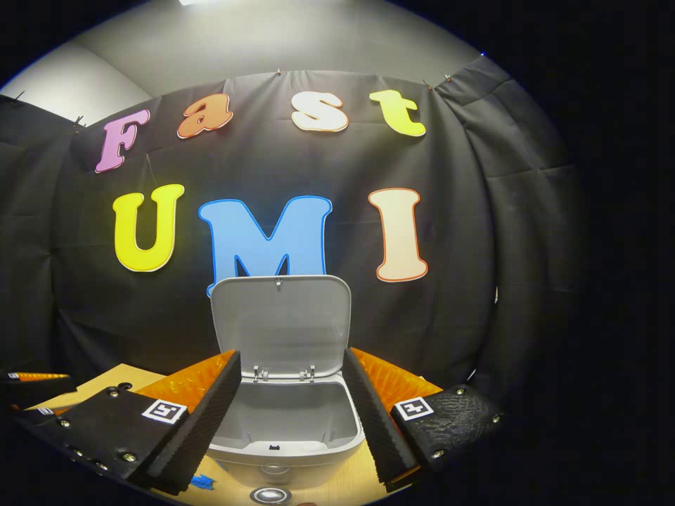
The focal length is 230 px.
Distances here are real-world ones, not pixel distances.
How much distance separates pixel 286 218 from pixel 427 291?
1.544ft

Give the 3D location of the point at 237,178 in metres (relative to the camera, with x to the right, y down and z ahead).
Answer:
(-0.262, -0.235, 0.535)

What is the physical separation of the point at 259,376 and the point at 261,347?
0.200ft

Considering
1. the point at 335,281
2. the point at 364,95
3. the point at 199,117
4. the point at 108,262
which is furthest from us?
the point at 364,95

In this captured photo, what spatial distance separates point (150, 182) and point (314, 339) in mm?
677

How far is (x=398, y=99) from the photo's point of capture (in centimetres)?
65.7

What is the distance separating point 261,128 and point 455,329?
0.95 m

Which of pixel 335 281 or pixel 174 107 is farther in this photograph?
pixel 174 107

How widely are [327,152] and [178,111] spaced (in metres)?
0.58

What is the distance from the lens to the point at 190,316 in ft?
1.64

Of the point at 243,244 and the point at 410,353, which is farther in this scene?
the point at 410,353

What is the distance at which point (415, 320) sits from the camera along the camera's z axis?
631 mm

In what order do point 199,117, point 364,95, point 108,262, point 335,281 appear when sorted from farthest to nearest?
1. point 364,95
2. point 199,117
3. point 108,262
4. point 335,281

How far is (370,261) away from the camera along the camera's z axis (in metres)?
0.60

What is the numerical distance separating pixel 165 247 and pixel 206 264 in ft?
0.47

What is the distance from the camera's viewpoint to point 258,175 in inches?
21.56

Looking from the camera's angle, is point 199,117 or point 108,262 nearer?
point 108,262

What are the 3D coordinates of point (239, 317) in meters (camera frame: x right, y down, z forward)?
(-0.135, 0.104, 0.283)

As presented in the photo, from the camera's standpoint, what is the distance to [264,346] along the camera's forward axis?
297mm

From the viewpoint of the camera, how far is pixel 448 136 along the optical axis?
2.240 ft

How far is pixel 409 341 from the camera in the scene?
2.060 feet

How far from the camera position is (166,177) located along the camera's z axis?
48.8 centimetres

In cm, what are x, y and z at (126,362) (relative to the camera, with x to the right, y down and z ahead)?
(-72.4, 45.4, 43.1)
